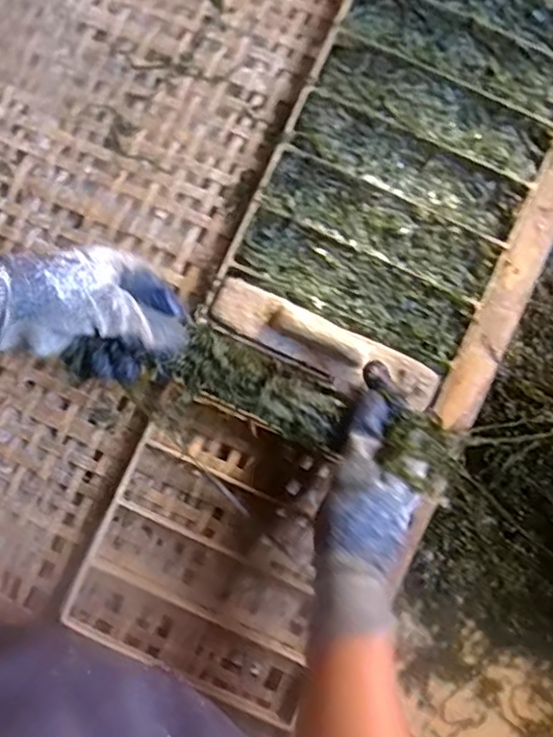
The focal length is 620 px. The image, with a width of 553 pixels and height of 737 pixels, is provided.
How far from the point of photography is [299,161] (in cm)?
60.2

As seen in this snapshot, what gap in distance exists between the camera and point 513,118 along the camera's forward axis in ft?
2.074

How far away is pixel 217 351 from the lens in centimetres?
47.7

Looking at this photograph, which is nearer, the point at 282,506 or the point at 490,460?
the point at 282,506

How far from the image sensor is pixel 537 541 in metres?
0.678

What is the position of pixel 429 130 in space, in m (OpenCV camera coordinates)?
(0.140, -0.220, 0.623)

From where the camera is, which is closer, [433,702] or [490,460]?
[433,702]

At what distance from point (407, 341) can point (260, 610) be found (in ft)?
0.938

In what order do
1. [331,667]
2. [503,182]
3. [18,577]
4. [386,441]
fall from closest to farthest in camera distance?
[331,667] → [386,441] → [18,577] → [503,182]

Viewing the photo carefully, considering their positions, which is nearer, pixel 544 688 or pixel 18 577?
pixel 18 577

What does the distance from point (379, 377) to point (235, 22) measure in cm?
40.9

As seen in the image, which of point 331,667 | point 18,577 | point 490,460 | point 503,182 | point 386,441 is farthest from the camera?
point 490,460

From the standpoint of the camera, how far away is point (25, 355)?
0.582 metres

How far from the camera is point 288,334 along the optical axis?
0.557 meters

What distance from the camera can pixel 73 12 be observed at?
25.84 inches

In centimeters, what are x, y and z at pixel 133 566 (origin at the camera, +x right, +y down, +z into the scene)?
(-13.5, 18.7, 56.0)

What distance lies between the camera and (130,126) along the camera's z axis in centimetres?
63.0

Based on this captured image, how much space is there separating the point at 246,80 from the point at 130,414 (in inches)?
13.68

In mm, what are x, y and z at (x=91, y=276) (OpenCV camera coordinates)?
(-126, -62, 420)

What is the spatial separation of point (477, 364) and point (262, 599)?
297 millimetres

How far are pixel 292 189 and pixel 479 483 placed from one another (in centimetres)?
37.2

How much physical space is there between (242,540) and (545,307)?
49.8 centimetres

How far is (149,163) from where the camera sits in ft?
2.037
